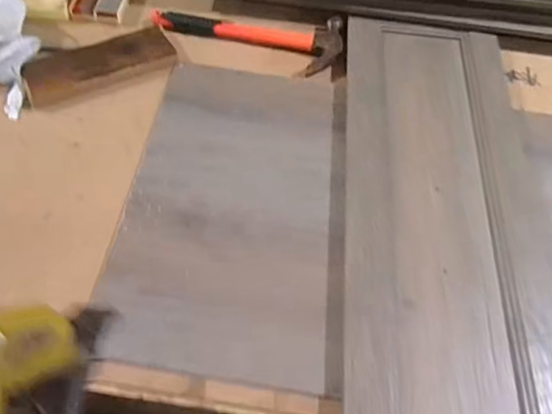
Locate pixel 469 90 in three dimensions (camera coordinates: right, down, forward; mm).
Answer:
(238, -143, 616)

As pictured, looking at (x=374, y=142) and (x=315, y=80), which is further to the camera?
(x=315, y=80)

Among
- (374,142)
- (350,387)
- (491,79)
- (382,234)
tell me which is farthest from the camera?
(491,79)

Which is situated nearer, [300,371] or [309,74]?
[300,371]

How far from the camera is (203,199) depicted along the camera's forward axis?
524mm

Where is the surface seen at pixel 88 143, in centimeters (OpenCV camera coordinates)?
(-21.8, -7.4, 56.9)

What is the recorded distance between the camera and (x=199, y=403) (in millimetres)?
434

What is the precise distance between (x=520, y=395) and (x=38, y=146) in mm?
541

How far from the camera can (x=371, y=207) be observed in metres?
0.519

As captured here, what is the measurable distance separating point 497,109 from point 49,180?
1.718 feet

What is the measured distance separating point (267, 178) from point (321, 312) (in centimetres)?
15.8

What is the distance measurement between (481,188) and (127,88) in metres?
0.426

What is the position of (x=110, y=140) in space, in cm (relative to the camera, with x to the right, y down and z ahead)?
(-19.4, -7.8, 57.4)

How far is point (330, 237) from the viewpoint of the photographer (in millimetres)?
513

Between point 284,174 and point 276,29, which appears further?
point 276,29

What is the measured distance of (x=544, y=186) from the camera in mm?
559

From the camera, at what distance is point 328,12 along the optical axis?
26.54 inches

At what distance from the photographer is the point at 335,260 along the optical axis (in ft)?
1.639

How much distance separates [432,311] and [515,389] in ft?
0.290

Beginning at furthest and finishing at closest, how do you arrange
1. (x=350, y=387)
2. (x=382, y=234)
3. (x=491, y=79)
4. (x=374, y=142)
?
(x=491, y=79)
(x=374, y=142)
(x=382, y=234)
(x=350, y=387)

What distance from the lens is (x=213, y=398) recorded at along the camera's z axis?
434 mm

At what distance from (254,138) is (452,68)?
27.5cm

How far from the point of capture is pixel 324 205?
533 millimetres
